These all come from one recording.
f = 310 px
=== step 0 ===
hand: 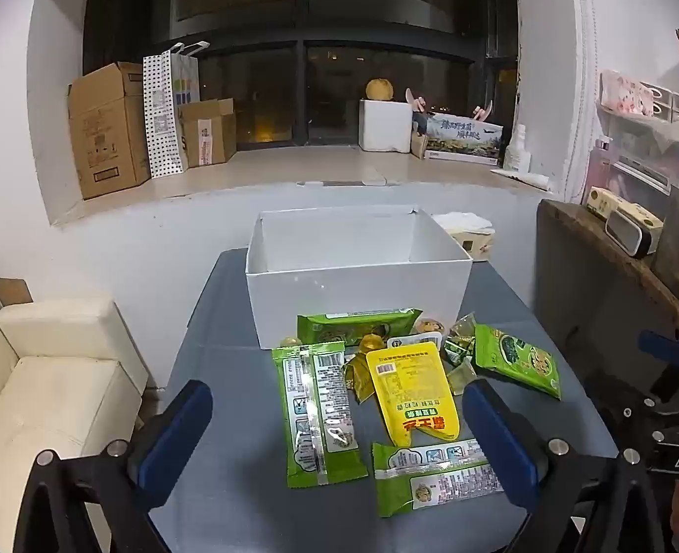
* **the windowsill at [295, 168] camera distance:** 74.7 cm.
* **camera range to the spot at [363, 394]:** 31.7 cm.
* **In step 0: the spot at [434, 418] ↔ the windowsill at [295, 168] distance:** 66.4 cm.
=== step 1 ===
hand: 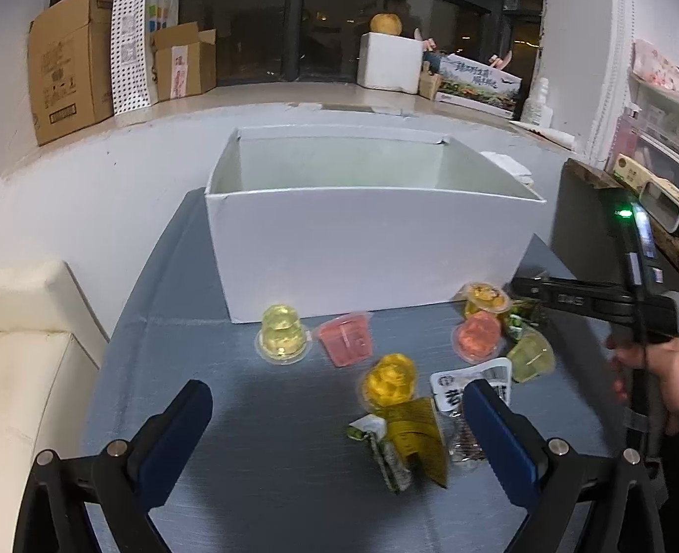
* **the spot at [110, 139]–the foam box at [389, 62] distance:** 72.5 cm.
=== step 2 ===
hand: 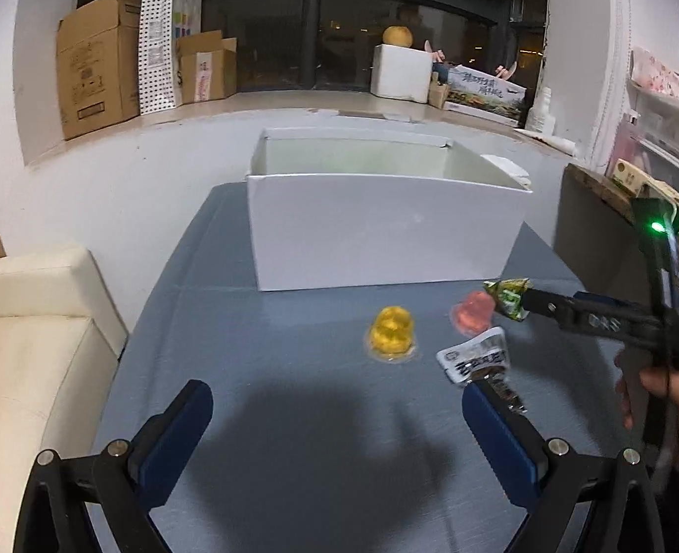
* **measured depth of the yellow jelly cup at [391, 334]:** 23.7 cm.
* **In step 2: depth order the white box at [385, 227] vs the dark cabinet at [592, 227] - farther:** The dark cabinet.
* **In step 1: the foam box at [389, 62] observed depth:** 70.2 cm.
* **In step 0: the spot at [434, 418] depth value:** 28.2 cm.
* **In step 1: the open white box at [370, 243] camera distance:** 22.1 cm.
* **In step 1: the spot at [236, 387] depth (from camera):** 20.4 cm.
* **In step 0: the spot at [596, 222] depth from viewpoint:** 58.9 cm.
